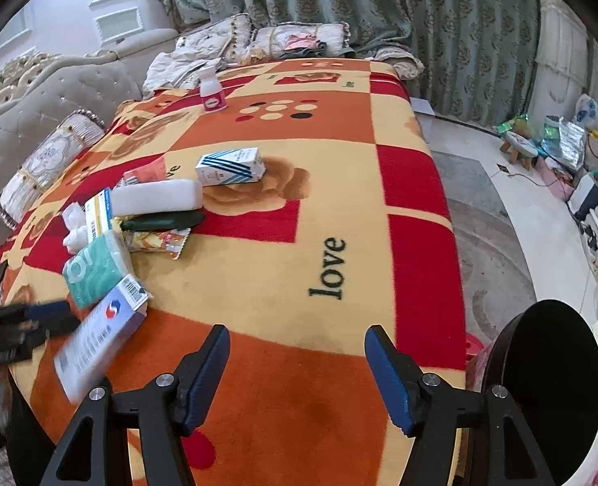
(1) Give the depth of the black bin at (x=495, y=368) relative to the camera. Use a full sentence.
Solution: Seen from the camera, the black bin at (x=495, y=368) lies at a depth of 11.1 cm.
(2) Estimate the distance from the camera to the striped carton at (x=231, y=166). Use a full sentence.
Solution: From the look of it, the striped carton at (x=231, y=166) is 20.6 cm from the camera.
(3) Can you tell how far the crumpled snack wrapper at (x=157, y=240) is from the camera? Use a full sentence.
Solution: In this image, the depth of the crumpled snack wrapper at (x=157, y=240) is roughly 16.6 cm.
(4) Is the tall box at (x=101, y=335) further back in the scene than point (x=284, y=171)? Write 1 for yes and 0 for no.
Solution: 0
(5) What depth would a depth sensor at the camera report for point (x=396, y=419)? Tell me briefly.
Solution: The camera's distance to point (x=396, y=419) comes out to 6.5 cm.
